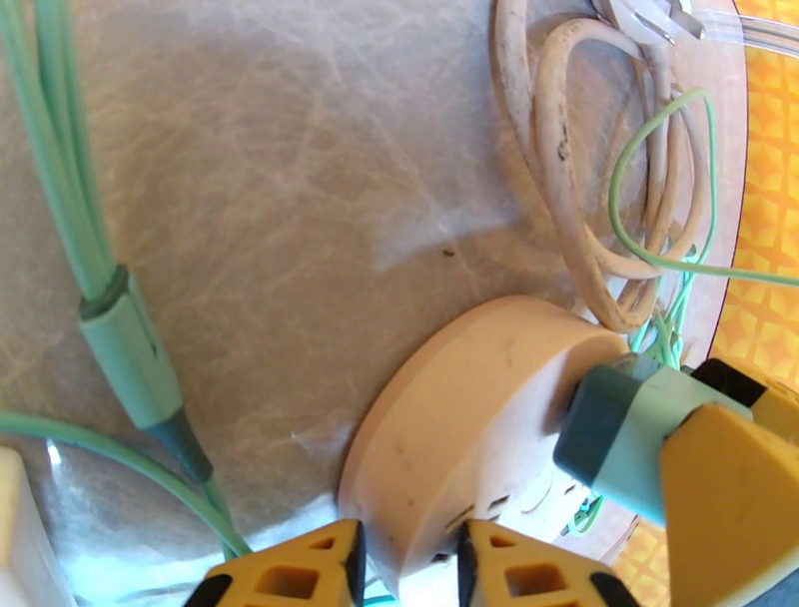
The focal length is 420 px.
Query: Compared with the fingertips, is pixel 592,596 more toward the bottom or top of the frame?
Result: bottom
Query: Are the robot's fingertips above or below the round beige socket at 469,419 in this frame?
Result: below
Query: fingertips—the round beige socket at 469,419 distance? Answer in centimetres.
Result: 3.2 centimetres
